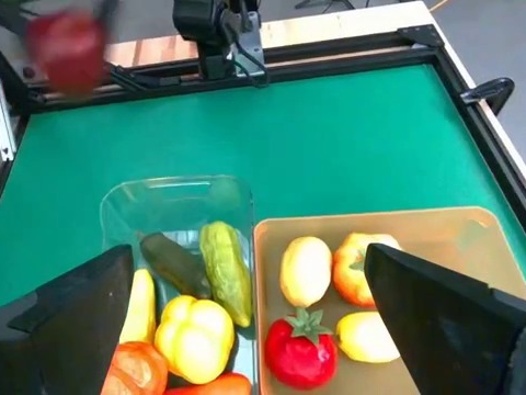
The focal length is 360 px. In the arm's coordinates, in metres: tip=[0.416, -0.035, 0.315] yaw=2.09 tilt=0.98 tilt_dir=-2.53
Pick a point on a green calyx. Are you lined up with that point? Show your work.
Green calyx: pixel (307, 325)
Where the gripper would land, going straight down: (274, 389)
Offset right in the picture ≈ 0.036 m
Offset up in the picture ≈ 0.049 m
Picture right, in the arm's axes = (cos(yaw), sin(yaw)) = (cos(2.09), sin(2.09)) = (-0.496, 0.868)
Picture up, in the arm's axes = (-sin(yaw), cos(yaw)) = (-0.868, -0.496)
Move = offset right × picture right + offset up × picture up = 0.036 × (-0.496, 0.868) + 0.049 × (-0.868, -0.496) = (-0.060, 0.007) m
Target = tip + move = (0.416, -0.035) + (-0.060, 0.007) = (0.356, -0.028) m
Distance to move = √((-0.060)² + 0.007²) = 0.060 m
Lined up (within 0.02 m)? 0.060 ≥ 0.02, so no
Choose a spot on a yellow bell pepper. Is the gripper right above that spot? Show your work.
Yellow bell pepper: pixel (192, 334)
Where the gripper would land, going straight down: (274, 389)
Offset right in the picture ≈ -0.071 m
Offset up in the picture ≈ 0.037 m
Picture right, in the arm's axes = (cos(yaw), sin(yaw)) = (cos(2.09), sin(2.09)) = (-0.496, 0.868)
Picture up, in the arm's axes = (-sin(yaw), cos(yaw)) = (-0.868, -0.496)
Move = offset right × picture right + offset up × picture up = -0.071 × (-0.496, 0.868) + 0.037 × (-0.868, -0.496) = (0.003, -0.080) m
Target = tip + move = (0.416, -0.035) + (0.003, -0.080) = (0.419, -0.115) m
Distance to move = √(0.003² + (-0.080)²) = 0.080 m
Lined up (within 0.02 m)? 0.080 ≥ 0.02, so no
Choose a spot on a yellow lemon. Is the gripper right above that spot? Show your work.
Yellow lemon: pixel (306, 270)
Where the gripper would land, going straight down: (274, 389)
Offset right in the picture ≈ 0.043 m
Offset up in the picture ≈ 0.107 m
Picture right, in the arm's axes = (cos(yaw), sin(yaw)) = (cos(2.09), sin(2.09)) = (-0.496, 0.868)
Picture up, in the arm's axes = (-sin(yaw), cos(yaw)) = (-0.868, -0.496)
Move = offset right × picture right + offset up × picture up = 0.043 × (-0.496, 0.868) + 0.107 × (-0.868, -0.496) = (-0.114, -0.016) m
Target = tip + move = (0.416, -0.035) + (-0.114, -0.016) = (0.302, -0.051) m
Distance to move = √((-0.114)² + (-0.016)²) = 0.115 m
Lined up (within 0.02 m)? 0.115 ≥ 0.02, so no
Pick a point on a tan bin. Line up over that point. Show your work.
Tan bin: pixel (479, 235)
Where the gripper would land, going straight down: (274, 389)
Offset right in the picture ≈ 0.234 m
Offset up in the picture ≈ 0.139 m
Picture right, in the arm's axes = (cos(yaw), sin(yaw)) = (cos(2.09), sin(2.09)) = (-0.496, 0.868)
Picture up, in the arm's axes = (-sin(yaw), cos(yaw)) = (-0.868, -0.496)
Move = offset right × picture right + offset up × picture up = 0.234 × (-0.496, 0.868) + 0.139 × (-0.868, -0.496) = (-0.237, 0.134) m
Target = tip + move = (0.416, -0.035) + (-0.237, 0.134) = (0.179, 0.099) m
Distance to move = √((-0.237)² + 0.134²) = 0.272 m
Lined up before the move (within 0.02 m)? 0.272 ≥ 0.02, so no
